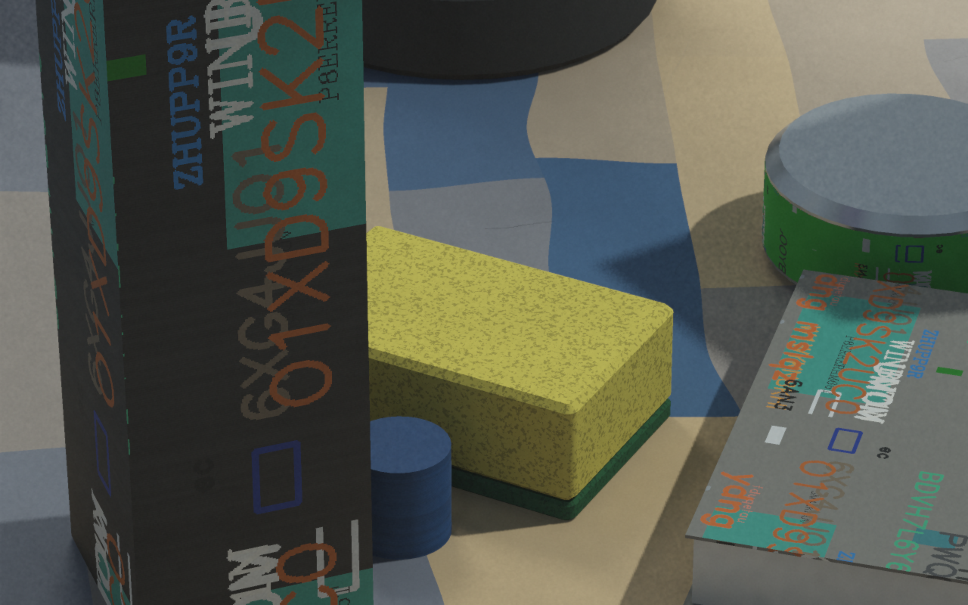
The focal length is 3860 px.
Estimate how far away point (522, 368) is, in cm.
105.5
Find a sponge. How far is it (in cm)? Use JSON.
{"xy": [515, 368], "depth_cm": 105.5}
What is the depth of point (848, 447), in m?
1.046
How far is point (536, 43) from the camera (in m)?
1.275
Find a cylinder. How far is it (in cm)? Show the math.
Location: (410, 487)
Endpoints: (410, 417), (412, 558)
Size in pixels = √((412 - 410)² + (558 - 417)²) = 141 px
Actual size ≈ 3.8 cm
Distance from the camera = focal length · actual size / size in pixels = 3860 · 3.8 / 141 = 104.0 cm
